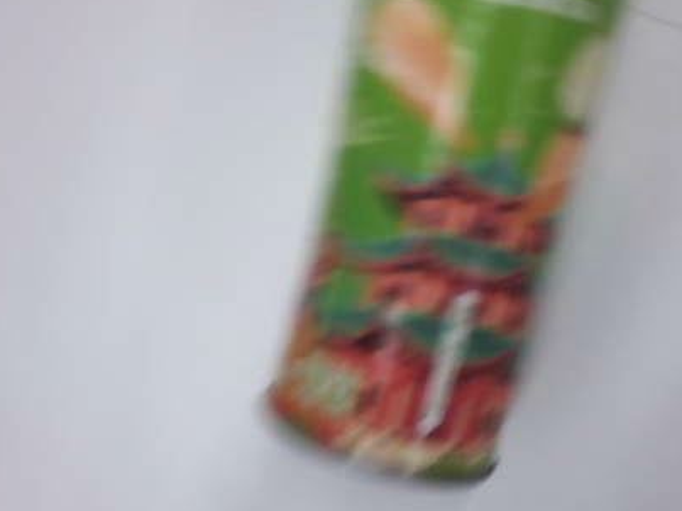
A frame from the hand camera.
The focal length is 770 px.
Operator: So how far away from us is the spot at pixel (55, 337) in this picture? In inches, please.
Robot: 11.2
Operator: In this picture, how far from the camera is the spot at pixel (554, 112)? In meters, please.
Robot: 0.169
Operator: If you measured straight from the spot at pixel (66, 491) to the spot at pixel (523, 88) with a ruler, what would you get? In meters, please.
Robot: 0.224
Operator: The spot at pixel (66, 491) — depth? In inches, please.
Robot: 11.3
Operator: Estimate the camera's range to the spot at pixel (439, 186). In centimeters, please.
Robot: 17.1
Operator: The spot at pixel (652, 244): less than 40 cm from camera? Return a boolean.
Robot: True
